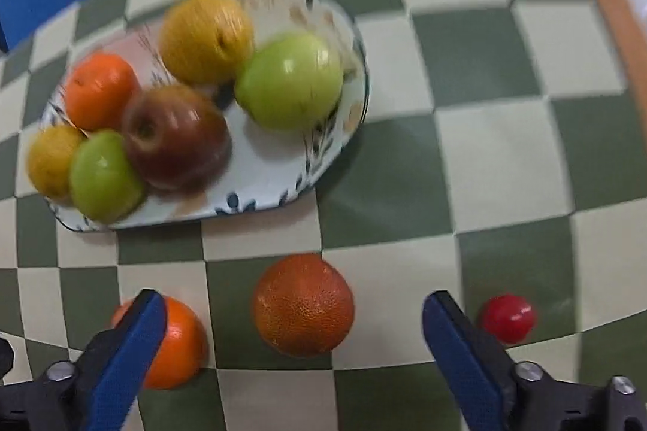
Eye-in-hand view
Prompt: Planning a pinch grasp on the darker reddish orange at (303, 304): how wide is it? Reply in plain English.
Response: To grasp the darker reddish orange at (303, 304), the gripper must open about 51mm.

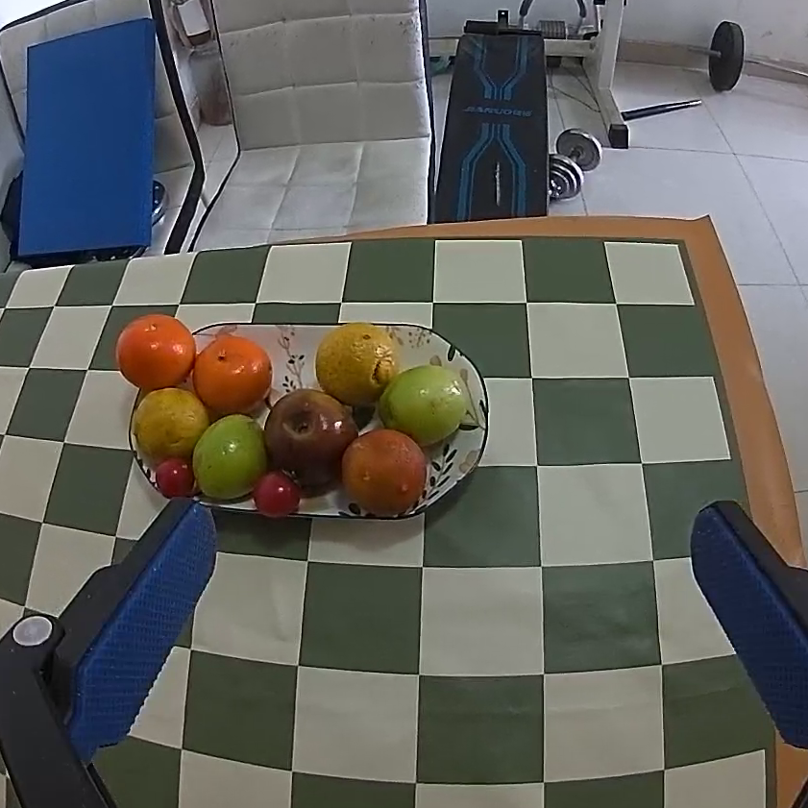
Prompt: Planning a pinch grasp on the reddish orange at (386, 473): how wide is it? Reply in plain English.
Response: To grasp the reddish orange at (386, 473), the gripper must open about 52mm.

